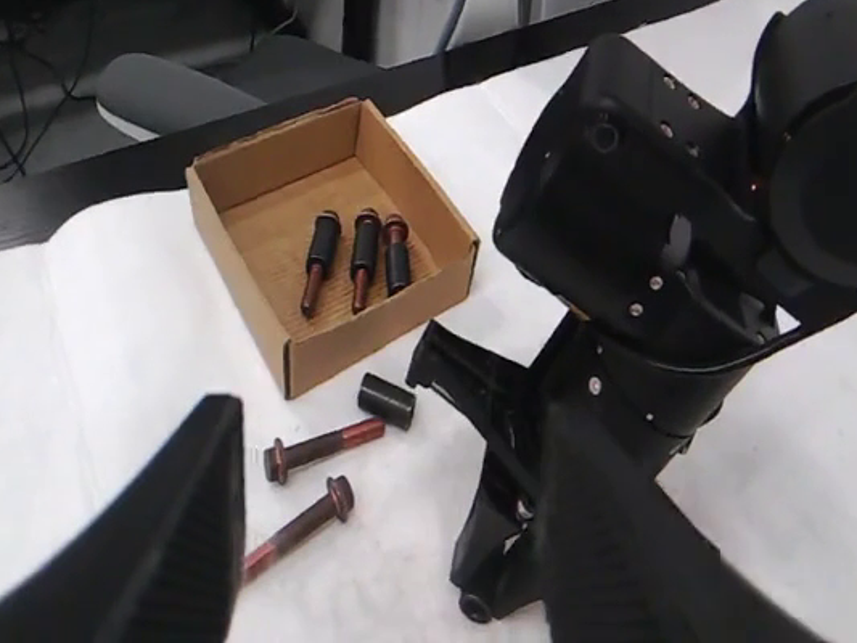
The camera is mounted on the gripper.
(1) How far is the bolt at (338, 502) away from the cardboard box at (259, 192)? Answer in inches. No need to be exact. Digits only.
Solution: 9
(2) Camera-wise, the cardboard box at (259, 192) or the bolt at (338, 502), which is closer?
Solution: bolt
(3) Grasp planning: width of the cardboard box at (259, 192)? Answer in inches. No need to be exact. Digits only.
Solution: 6
